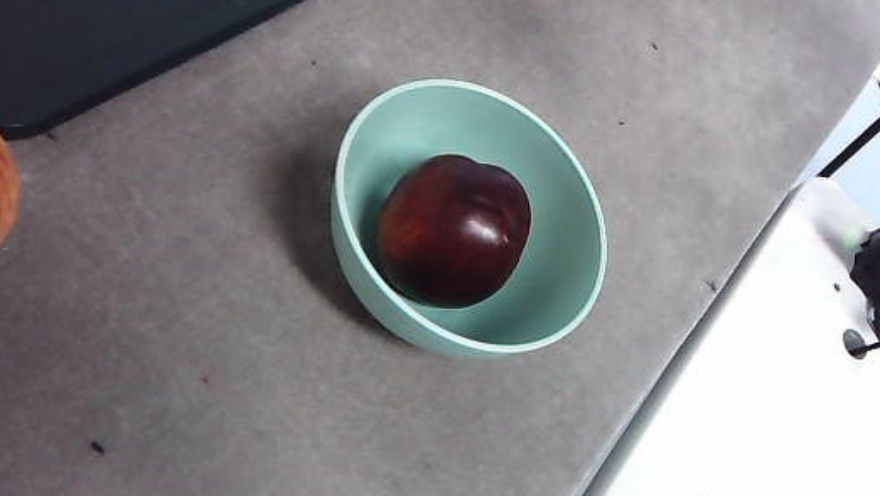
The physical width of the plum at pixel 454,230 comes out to 6.0 cm.
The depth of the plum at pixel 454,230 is 29.7 cm.
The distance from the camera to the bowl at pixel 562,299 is 32.9 cm.
